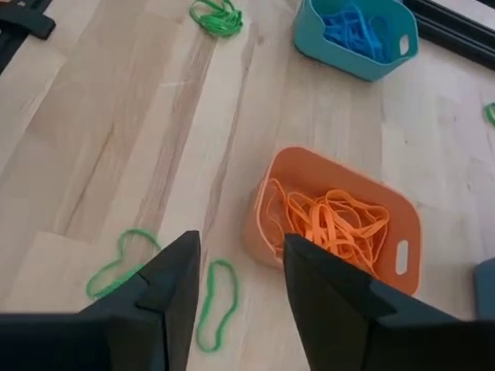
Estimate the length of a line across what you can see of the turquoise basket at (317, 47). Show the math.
True span ≈ 15.5 cm
Edge pixels: (294, 40), (418, 40)
Apparent span = 418 - 294 = 124 px
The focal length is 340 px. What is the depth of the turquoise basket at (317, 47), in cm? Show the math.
Distance from the camera = focal length * true span / apparent span = 340 * 15.5 / 124 = 42.5 cm
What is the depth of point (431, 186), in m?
0.411
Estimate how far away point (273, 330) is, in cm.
29.0
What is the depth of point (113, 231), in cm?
28.4
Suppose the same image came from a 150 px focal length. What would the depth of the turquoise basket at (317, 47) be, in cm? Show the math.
Distance from the camera = focal length * true span / apparent span = 150 * 15.5 / 124 = 18.8 cm
